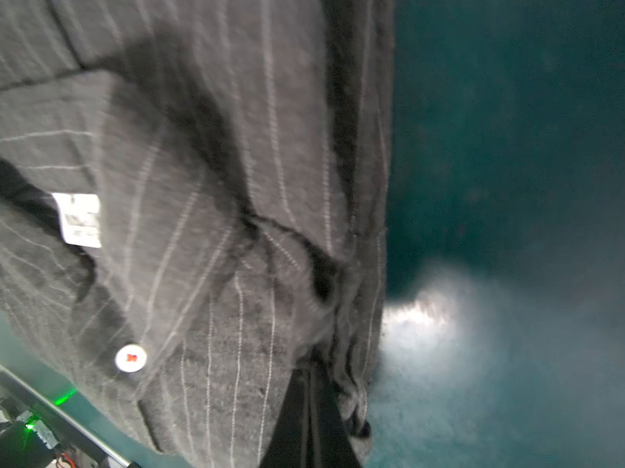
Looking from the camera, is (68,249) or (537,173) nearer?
(537,173)

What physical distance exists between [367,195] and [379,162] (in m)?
0.010

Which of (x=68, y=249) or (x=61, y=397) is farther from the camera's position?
(x=61, y=397)

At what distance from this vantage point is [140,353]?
0.394ft

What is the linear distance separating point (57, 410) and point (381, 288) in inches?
16.63

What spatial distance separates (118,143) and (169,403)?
0.113 meters

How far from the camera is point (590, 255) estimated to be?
3.11 inches

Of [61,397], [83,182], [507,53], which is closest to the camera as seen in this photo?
[507,53]

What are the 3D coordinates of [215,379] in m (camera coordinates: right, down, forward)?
(-0.041, 0.057, 0.110)

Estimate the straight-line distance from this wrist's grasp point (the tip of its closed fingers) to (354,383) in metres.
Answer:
0.024

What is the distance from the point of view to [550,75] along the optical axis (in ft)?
0.223

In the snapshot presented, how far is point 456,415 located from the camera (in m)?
0.114

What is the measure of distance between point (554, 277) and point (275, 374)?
98mm

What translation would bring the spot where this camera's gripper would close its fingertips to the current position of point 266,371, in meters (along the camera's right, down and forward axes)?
(-0.012, 0.002, 0.007)

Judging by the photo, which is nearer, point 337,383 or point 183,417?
point 337,383

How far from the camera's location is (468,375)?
0.105 m

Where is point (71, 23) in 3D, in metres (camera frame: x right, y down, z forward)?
(-0.069, -0.057, 0.071)

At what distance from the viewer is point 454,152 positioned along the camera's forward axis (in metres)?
0.081

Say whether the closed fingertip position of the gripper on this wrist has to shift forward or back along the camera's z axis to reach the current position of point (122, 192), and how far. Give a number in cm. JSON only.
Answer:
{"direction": "back", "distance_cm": 2.3}

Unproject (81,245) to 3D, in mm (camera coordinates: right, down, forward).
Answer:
(-103, 5, 113)

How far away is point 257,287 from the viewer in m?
0.094

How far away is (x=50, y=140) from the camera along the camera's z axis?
8.6 cm

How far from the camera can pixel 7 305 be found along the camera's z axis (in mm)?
151

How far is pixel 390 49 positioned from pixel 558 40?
0.039 meters

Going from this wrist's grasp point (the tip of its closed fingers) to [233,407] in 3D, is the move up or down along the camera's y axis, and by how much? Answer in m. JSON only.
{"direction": "down", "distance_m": 0.021}

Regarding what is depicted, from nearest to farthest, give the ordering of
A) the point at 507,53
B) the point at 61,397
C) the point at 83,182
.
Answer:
the point at 507,53 < the point at 83,182 < the point at 61,397

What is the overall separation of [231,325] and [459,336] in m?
0.085
